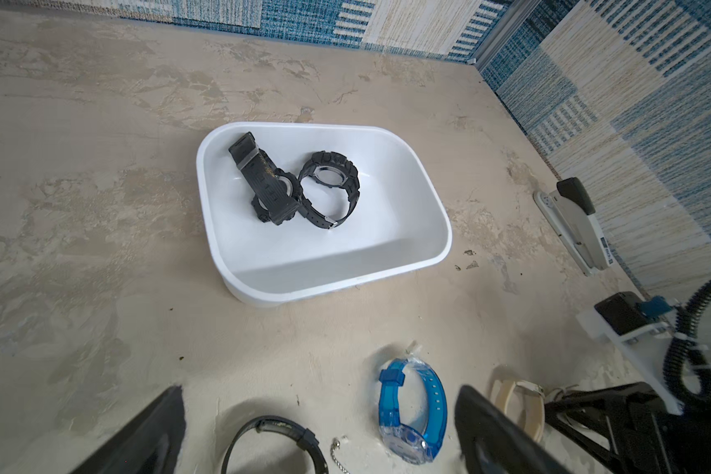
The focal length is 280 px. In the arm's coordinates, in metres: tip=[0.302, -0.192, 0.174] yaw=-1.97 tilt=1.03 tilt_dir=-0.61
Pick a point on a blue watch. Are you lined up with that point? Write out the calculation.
Blue watch: pixel (415, 446)
Going straight down, the gripper lands at: (257, 406)
Offset right in the image ≈ 0.122 m
Offset up in the image ≈ -0.026 m
Image right, in the arm's axes = (cos(yaw), sin(yaw)) = (cos(-1.97), sin(-1.97)) = (-0.389, -0.921)
Image up, in the arm's axes = (-sin(yaw), cos(yaw)) = (0.921, -0.389)
Move = offset right × image right + offset up × image up = 0.122 × (-0.389, -0.921) + (-0.026) × (0.921, -0.389) = (-0.071, -0.102) m
New position = tip + move = (0.302, -0.192) + (-0.071, -0.102) = (0.231, -0.294) m
Distance to move = √((-0.071)² + (-0.102)²) = 0.124 m
Lined up (within 0.02 m)? 0.124 ≥ 0.02, so no
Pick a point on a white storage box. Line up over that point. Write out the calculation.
White storage box: pixel (278, 264)
Going straight down, the gripper lands at: (257, 406)
Offset right in the image ≈ 0.006 m
Offset up in the image ≈ 0.117 m
Image right, in the arm's axes = (cos(yaw), sin(yaw)) = (cos(-1.97), sin(-1.97)) = (-0.389, -0.921)
Image up, in the arm's axes = (-sin(yaw), cos(yaw)) = (0.921, -0.389)
Move = offset right × image right + offset up × image up = 0.006 × (-0.389, -0.921) + 0.117 × (0.921, -0.389) = (0.105, -0.051) m
New position = tip + move = (0.302, -0.192) + (0.105, -0.051) = (0.407, -0.243) m
Distance to move = √(0.105² + (-0.051)²) = 0.117 m
Lined up already (within 0.02 m)? 0.117 ≥ 0.02, so no
